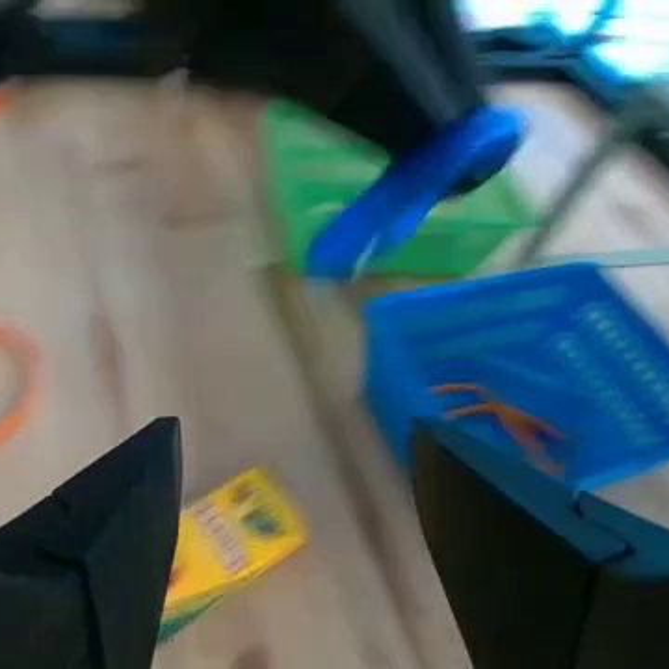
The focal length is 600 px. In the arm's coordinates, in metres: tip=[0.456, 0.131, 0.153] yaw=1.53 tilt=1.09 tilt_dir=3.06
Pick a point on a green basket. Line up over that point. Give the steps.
Green basket: pixel (326, 164)
Where the gripper would land: (239, 662)
Offset right in the picture: about 0.055 m
Offset up in the picture: about 0.315 m
Picture right, in the arm's axes = (cos(yaw), sin(yaw)) = (cos(1.53), sin(1.53)) = (0.041, 0.999)
Picture up, in the arm's axes = (-sin(yaw), cos(yaw)) = (-0.999, 0.041)
Move = offset right * picture right + offset up * picture up = 0.055 * (0.041, 0.999) + 0.315 * (-0.999, 0.041) = (-0.312, 0.068) m
Target = tip + move = (0.456, 0.131) + (-0.312, 0.068) = (0.144, 0.199) m
Distance to move = sqrt((-0.312)^2 + 0.068^2) = 0.319 m
Lined up to begin with (within 0.02 m)? 0.319 >= 0.02, so no
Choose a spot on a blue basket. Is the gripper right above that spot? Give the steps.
Blue basket: pixel (537, 333)
Where the gripper would land: (239, 662)
Offset right in the picture: about 0.173 m
Offset up in the picture: about 0.178 m
Picture right, in the arm's axes = (cos(yaw), sin(yaw)) = (cos(1.53), sin(1.53)) = (0.041, 0.999)
Picture up, in the arm's axes = (-sin(yaw), cos(yaw)) = (-0.999, 0.041)
Move = offset right * picture right + offset up * picture up = 0.173 * (0.041, 0.999) + 0.178 * (-0.999, 0.041) = (-0.171, 0.180) m
Target = tip + move = (0.456, 0.131) + (-0.171, 0.180) = (0.285, 0.311) m
Distance to move = sqrt((-0.171)^2 + 0.180^2) = 0.248 m
Lined up (within 0.02 m)? 0.248 >= 0.02, so no
